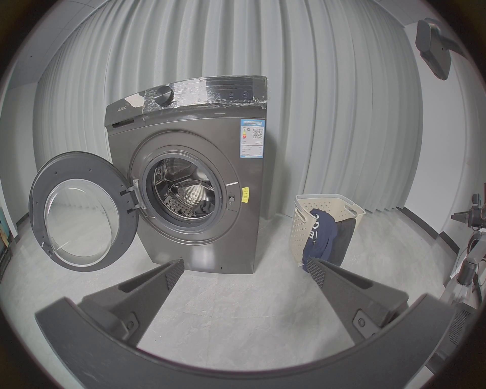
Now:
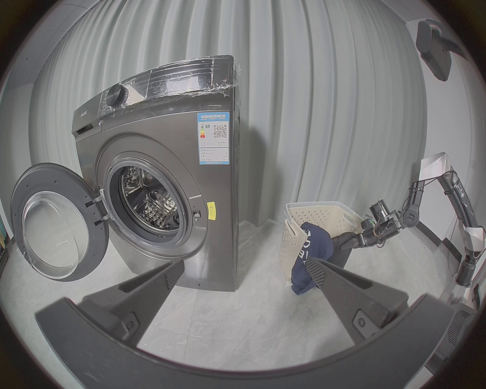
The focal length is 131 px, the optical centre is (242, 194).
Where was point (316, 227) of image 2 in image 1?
[322, 212]
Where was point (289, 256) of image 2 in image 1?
[299, 241]
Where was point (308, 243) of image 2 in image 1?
[317, 224]
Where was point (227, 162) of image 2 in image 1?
[261, 157]
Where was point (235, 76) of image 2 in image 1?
[268, 93]
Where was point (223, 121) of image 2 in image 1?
[260, 127]
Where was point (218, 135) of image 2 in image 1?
[256, 136]
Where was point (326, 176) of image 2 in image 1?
[328, 173]
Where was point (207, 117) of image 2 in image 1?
[248, 122]
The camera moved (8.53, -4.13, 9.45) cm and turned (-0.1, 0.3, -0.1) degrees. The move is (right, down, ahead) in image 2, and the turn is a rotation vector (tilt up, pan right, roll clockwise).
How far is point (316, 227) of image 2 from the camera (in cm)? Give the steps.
In image 1: (322, 212)
Lens distortion: too large to triangulate
Estimated depth ≈ 42.8 cm
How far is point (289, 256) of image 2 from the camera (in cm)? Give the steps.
In image 1: (299, 241)
Lens distortion: too large to triangulate
Estimated depth ≈ 56.9 cm
